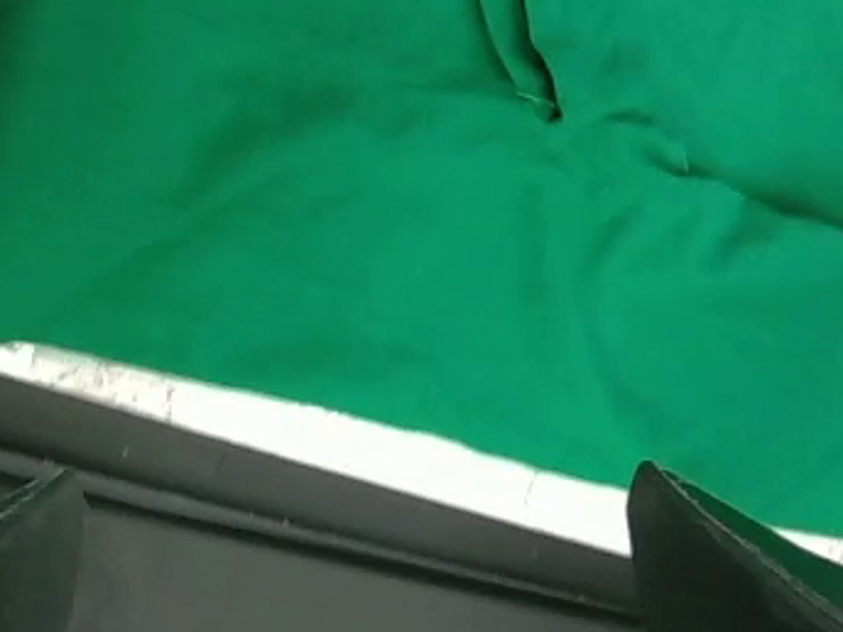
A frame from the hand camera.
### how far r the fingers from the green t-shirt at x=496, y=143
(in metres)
0.166

